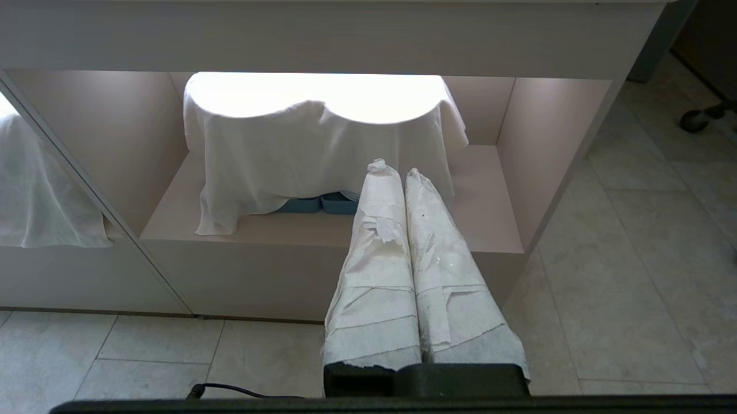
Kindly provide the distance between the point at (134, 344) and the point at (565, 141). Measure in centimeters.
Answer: 119.4 centimeters
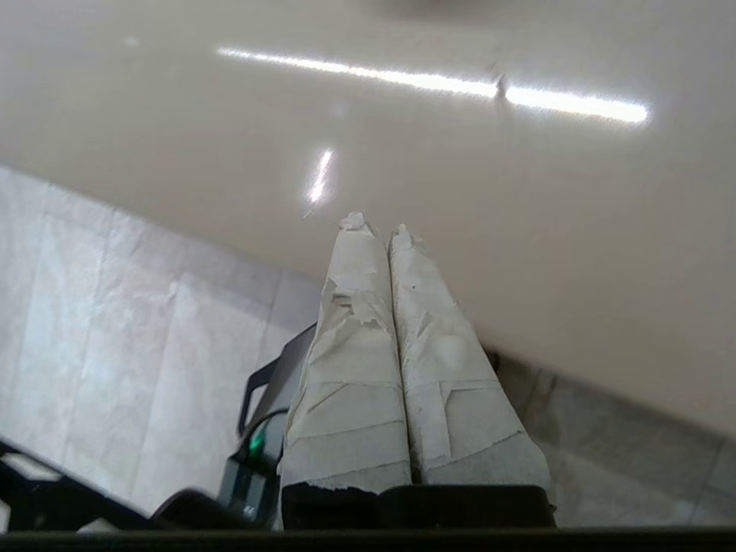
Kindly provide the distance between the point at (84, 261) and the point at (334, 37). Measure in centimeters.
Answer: 145.1 centimeters
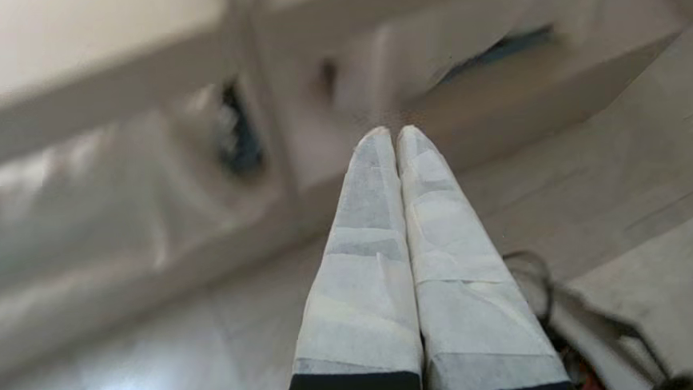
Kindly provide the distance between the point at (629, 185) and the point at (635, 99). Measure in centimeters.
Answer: 26.8 centimeters
